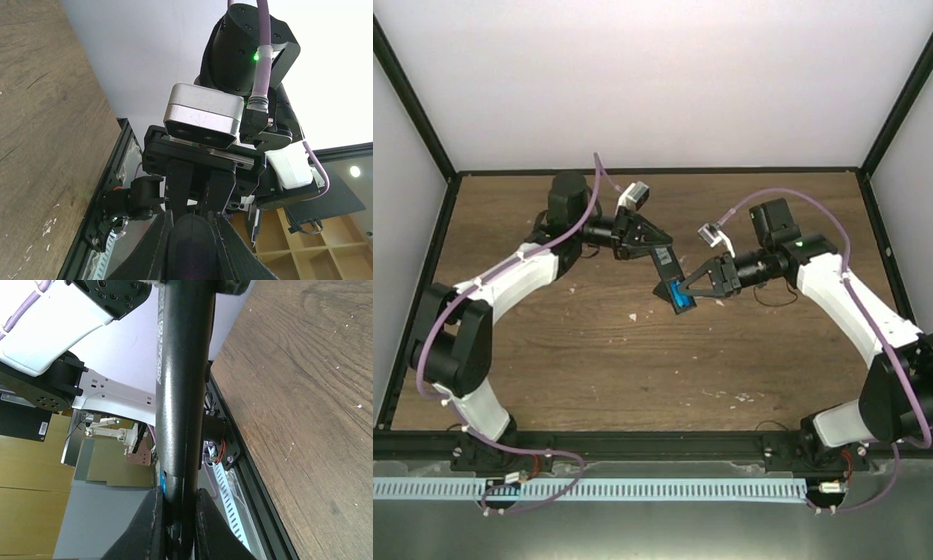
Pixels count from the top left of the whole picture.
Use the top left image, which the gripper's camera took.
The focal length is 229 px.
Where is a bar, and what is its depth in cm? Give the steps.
Position in the image: (189, 248)
Edges: (168, 246), (216, 246)
Span in pixels = 216 − 168 = 48 px
True span ≈ 1.4 cm
Depth = focal length × true span ÷ span in pixels = 229 × 1.4 ÷ 48 = 6.7 cm
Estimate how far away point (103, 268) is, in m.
0.490
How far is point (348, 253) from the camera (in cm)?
297.6
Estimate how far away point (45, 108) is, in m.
0.407
